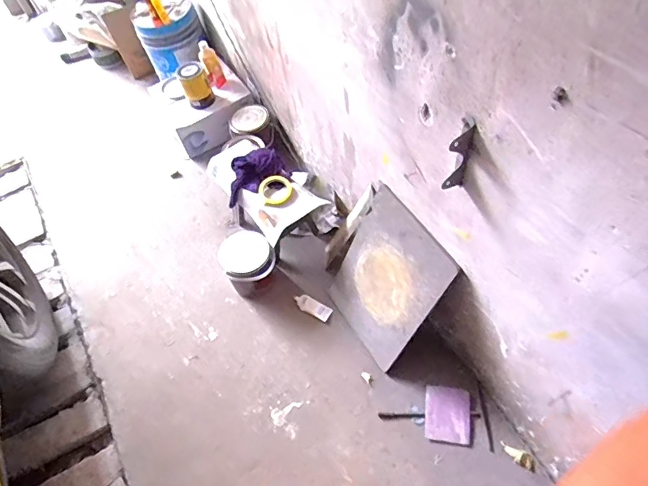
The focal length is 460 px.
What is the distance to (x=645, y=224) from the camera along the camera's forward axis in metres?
0.572

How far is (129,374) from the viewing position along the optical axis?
139.4cm

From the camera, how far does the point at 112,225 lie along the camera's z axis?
5.791ft

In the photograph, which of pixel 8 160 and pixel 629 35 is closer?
pixel 629 35

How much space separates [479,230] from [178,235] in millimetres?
1147

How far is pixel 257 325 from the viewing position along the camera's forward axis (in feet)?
4.736

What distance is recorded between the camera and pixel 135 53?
7.434ft

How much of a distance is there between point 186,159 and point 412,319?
118.5 centimetres

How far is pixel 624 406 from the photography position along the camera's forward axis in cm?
77.8

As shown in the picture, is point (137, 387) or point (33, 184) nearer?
point (137, 387)

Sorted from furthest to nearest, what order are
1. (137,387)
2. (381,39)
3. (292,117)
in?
(292,117) > (137,387) > (381,39)

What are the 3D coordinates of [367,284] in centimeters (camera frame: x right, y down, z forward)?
(12.5, 11.8, 132.3)

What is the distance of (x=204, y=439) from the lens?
127.9cm

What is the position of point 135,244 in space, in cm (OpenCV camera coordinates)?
(-67.4, 0.6, 164.9)

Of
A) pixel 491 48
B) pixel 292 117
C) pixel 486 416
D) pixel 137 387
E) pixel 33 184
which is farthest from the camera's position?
pixel 33 184

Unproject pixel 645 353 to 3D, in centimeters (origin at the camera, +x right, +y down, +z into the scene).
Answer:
(46.6, 16.0, 67.0)

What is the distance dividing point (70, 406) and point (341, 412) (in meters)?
0.836

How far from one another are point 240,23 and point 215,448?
1395 millimetres

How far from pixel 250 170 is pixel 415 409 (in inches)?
33.63

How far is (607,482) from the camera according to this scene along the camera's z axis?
10.27 inches

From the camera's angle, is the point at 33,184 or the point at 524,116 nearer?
the point at 524,116

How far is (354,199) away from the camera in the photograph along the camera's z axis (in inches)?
57.68

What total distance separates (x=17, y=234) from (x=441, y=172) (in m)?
1.695
